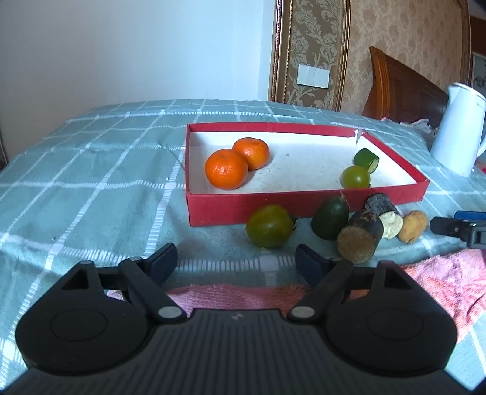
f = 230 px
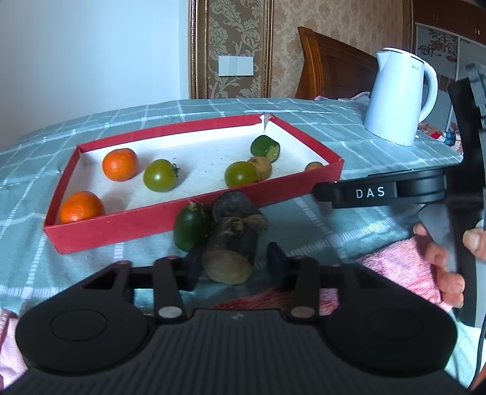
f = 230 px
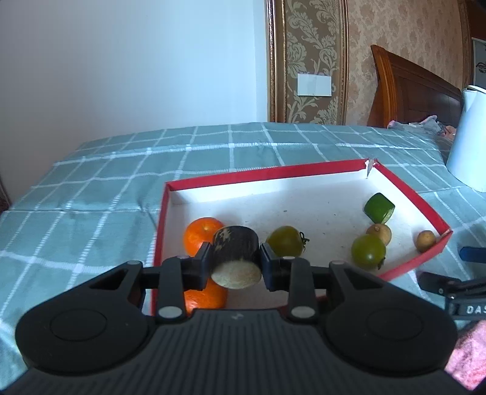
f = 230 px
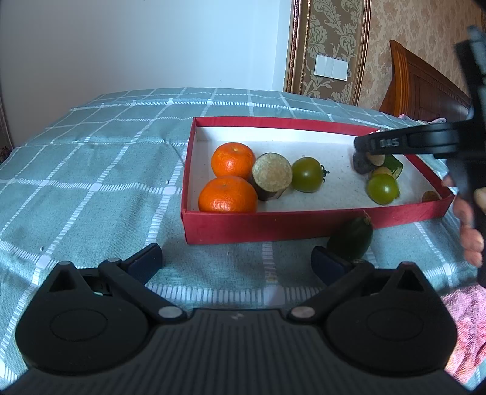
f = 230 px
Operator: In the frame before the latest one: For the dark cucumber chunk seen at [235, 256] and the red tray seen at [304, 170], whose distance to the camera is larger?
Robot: the red tray
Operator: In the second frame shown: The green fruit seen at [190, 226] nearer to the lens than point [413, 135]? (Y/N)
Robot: Y
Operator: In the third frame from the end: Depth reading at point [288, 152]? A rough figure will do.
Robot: 33cm
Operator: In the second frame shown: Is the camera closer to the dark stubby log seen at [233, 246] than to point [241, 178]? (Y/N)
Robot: Y
